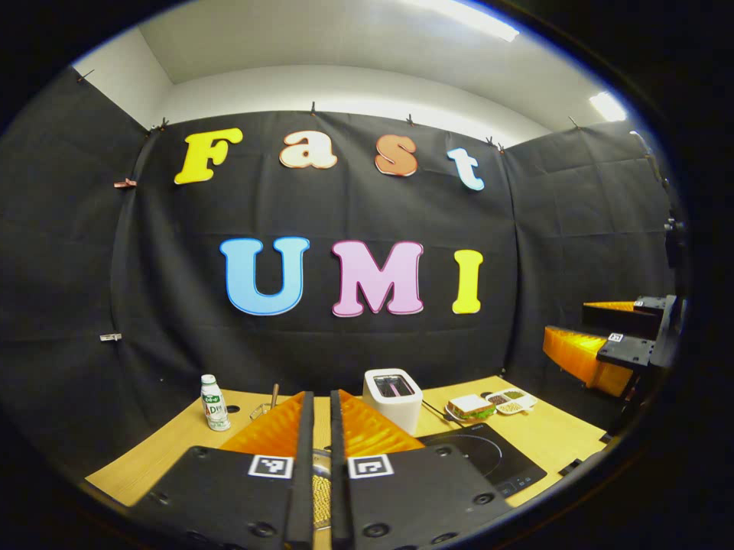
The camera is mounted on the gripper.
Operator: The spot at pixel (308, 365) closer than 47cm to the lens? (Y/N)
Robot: N
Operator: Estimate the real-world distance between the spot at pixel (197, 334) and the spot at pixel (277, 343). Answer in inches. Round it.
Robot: around 12in
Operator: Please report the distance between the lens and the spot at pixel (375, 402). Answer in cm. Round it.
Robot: around 50cm
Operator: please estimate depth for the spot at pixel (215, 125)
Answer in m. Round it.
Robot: around 0.76m
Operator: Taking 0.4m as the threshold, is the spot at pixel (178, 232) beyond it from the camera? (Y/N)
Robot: Y
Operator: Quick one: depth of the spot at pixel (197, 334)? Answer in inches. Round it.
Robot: around 28in
